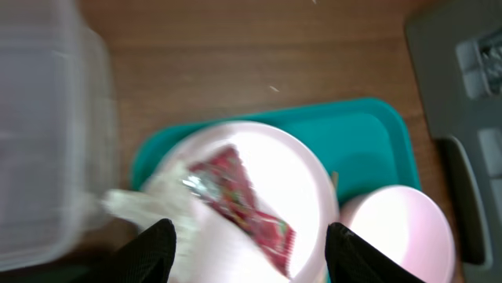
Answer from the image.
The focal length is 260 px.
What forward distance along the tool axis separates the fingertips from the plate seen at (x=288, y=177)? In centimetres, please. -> 15.8 centimetres more.
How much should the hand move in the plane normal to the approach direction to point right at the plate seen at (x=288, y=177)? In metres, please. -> The in-plane displacement from the gripper axis to the plate seen at (x=288, y=177) amounts to 0.039 metres to the right and 0.081 metres down.
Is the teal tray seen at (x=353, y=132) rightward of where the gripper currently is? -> yes
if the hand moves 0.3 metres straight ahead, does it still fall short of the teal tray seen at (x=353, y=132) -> no
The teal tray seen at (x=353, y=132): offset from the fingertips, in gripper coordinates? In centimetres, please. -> It's 12.0 centimetres to the right, 4.9 centimetres down and 20.4 centimetres forward.
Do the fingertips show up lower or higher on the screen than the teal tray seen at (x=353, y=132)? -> The fingertips are lower in the picture.
